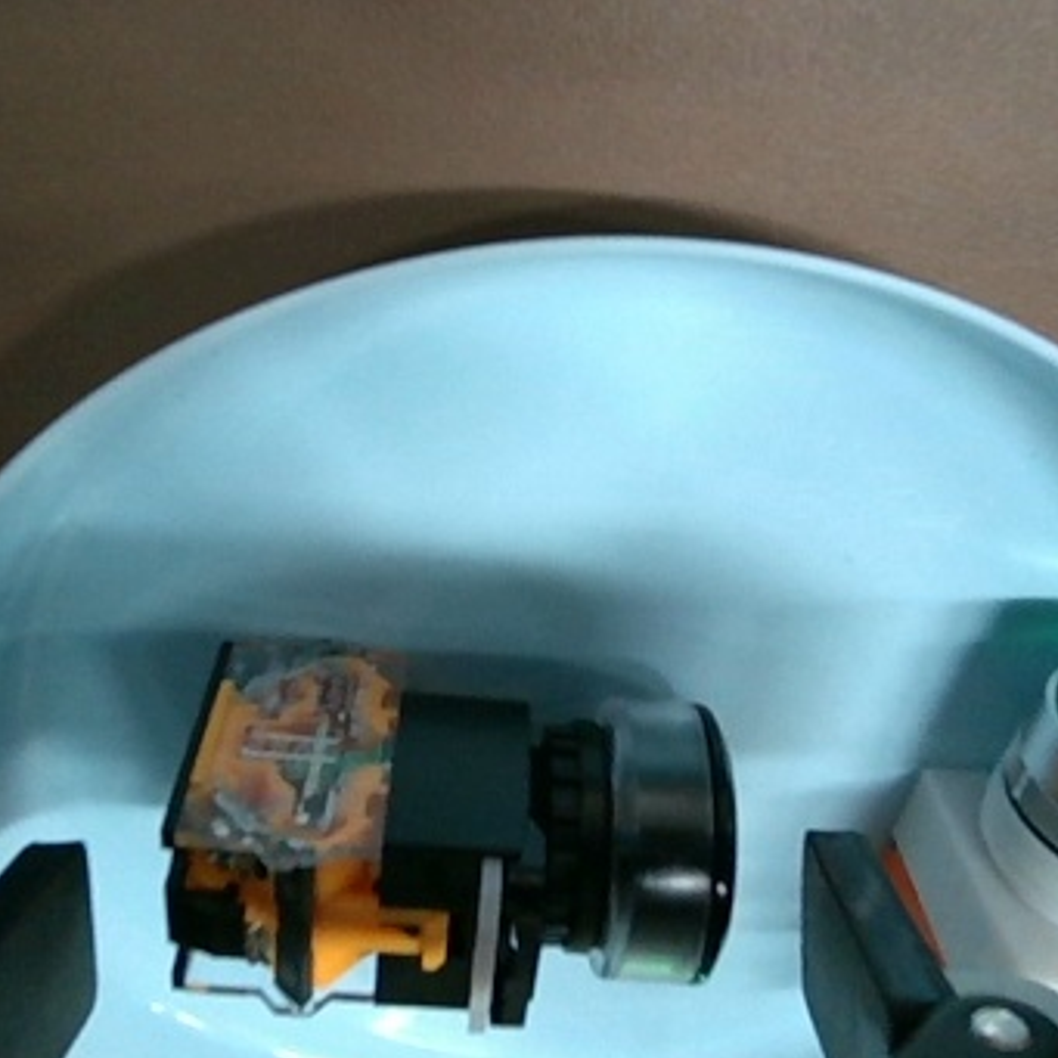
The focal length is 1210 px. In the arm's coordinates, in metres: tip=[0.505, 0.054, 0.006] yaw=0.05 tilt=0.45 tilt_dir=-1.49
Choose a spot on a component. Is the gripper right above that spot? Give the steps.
Component: pixel (358, 814)
Spot straight below the gripper: (455, 861)
Gap right in the image: about -0.010 m
Gap up in the image: about 0.025 m
Image right, in the arm's axes = (cos(yaw), sin(yaw)) = (cos(0.05), sin(0.05)) = (0.999, 0.050)
Image up, in the arm's axes = (-sin(yaw), cos(yaw)) = (-0.050, 0.999)
Move = gap right * image right + gap up * image up = -0.010 * (0.999, 0.050) + 0.025 * (-0.050, 0.999) = (-0.011, 0.024) m
Goal = tip + move = (0.505, 0.054) + (-0.011, 0.024) = (0.494, 0.078) m
Distance to move = sqrt((-0.011)^2 + 0.024^2) = 0.026 m
Lined up (within 0.02 m)? 0.026 >= 0.02, so no
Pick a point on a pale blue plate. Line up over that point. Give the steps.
Pale blue plate: pixel (802, 494)
Spot straight below the gripper: (455, 861)
Gap right in the image: about 0.046 m
Gap up in the image: about 0.048 m
Image right, in the arm's axes = (cos(yaw), sin(yaw)) = (cos(0.05), sin(0.05)) = (0.999, 0.050)
Image up, in the arm's axes = (-sin(yaw), cos(yaw)) = (-0.050, 0.999)
Move = gap right * image right + gap up * image up = 0.046 * (0.999, 0.050) + 0.048 * (-0.050, 0.999) = (0.044, 0.050) m
Goal = tip + move = (0.505, 0.054) + (0.044, 0.050) = (0.549, 0.104) m
Distance to move = sqrt(0.044^2 + 0.050^2) = 0.067 m
Already lined up (within 0.02 m)? 0.067 >= 0.02, so no
